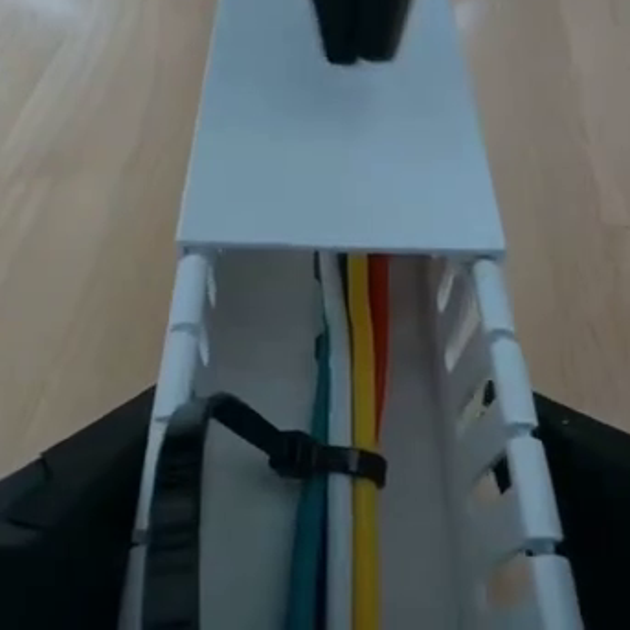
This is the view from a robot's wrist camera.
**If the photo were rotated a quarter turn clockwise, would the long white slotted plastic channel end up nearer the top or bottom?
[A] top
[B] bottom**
B

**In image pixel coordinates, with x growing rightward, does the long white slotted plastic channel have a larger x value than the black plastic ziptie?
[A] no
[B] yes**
B

